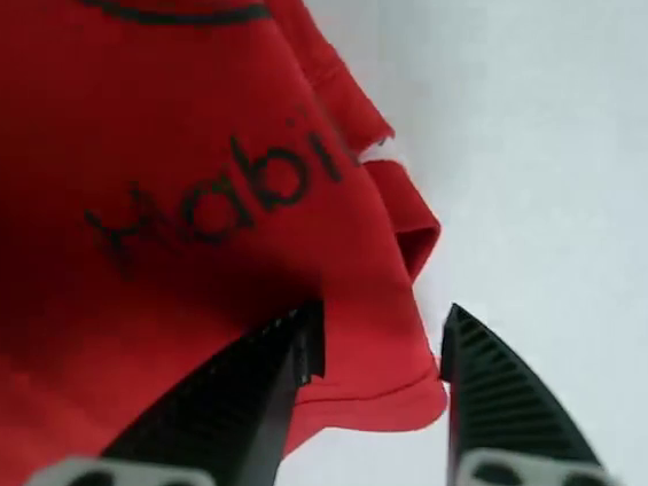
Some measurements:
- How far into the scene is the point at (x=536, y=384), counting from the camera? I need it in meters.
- 0.096 m.
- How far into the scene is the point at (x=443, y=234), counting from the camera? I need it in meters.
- 0.160 m.
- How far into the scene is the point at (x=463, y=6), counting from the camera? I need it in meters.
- 0.145 m.
